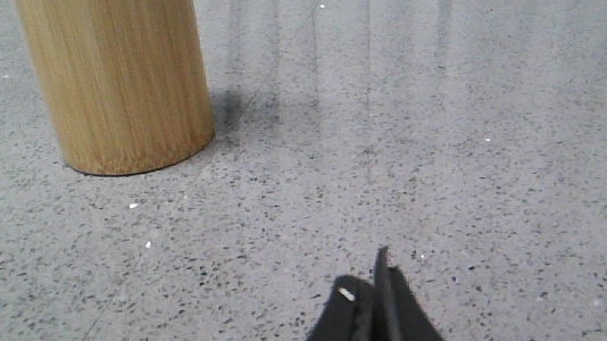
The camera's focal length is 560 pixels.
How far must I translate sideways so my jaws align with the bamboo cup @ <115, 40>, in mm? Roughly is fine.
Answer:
Left by 114 mm
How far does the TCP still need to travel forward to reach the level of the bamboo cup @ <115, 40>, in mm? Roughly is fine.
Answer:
157 mm
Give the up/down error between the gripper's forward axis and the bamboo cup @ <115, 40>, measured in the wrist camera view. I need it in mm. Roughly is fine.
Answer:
Up by 34 mm
